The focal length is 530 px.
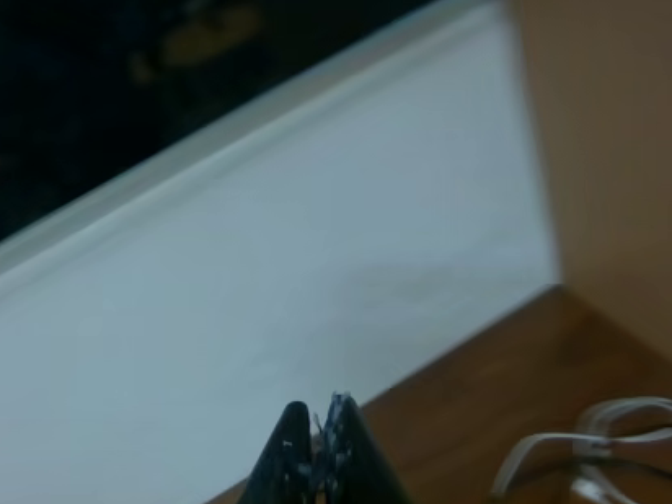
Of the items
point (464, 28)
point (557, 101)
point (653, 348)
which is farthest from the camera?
point (653, 348)

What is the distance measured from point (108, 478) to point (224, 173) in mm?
350

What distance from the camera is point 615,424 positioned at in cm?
54.6

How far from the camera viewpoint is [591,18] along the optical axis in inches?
17.45

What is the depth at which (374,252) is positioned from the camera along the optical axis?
54.3 centimetres

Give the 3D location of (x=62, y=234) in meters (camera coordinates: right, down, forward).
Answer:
(-0.224, -0.015, 0.422)

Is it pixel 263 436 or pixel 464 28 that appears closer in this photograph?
pixel 464 28

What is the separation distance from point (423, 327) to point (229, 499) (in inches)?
12.05

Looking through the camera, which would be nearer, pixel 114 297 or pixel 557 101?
pixel 114 297

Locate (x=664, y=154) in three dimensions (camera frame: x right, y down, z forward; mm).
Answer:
(272, -81, 453)

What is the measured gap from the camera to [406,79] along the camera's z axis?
0.474 metres

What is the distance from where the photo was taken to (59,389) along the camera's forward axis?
1.536 ft

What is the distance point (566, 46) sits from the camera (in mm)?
484

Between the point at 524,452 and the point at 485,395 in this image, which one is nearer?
the point at 524,452

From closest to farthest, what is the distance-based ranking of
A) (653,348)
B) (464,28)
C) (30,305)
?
(30,305)
(464,28)
(653,348)

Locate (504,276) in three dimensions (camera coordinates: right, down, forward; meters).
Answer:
(0.200, 0.029, 0.641)

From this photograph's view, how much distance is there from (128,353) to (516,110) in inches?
17.46

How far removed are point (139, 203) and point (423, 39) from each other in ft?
0.932

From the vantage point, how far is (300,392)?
592 millimetres

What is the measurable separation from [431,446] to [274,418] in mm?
177

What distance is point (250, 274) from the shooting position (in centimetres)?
49.6

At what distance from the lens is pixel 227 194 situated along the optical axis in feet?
1.484

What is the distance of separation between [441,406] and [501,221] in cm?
22.6
